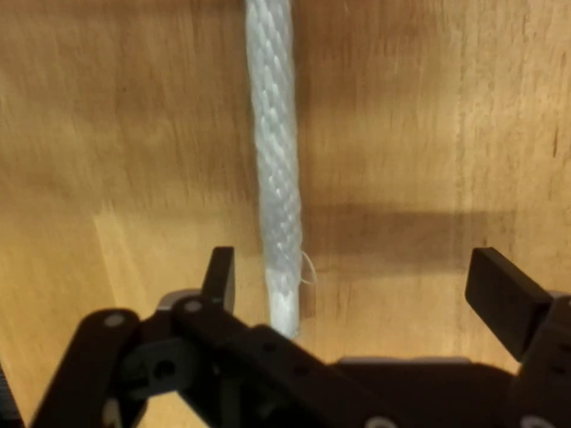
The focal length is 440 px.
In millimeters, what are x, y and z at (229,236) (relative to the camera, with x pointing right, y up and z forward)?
(-25, -10, 190)

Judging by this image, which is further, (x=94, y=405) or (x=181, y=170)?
(x=181, y=170)

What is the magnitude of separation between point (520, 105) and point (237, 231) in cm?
12.3

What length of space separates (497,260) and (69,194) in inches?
6.62

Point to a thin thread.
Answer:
[311,268]

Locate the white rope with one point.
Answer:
(276,154)

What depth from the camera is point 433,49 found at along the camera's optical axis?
0.163 m

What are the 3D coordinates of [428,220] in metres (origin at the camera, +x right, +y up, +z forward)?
(0.061, -0.003, 0.187)

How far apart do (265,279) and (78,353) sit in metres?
0.111

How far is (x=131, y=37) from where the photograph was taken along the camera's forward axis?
0.529 ft

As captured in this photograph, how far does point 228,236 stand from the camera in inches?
7.49

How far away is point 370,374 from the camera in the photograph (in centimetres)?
9.1

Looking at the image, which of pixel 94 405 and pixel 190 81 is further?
pixel 190 81

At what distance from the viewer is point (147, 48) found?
163mm

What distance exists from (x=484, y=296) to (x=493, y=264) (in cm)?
1.3

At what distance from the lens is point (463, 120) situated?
0.564 ft

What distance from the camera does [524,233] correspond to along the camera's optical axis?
0.620 ft

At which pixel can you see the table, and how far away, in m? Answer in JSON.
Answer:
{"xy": [395, 143], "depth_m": 0.175}

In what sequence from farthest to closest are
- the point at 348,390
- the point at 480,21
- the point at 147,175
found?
the point at 147,175, the point at 480,21, the point at 348,390

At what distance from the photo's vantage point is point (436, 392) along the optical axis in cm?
8.7
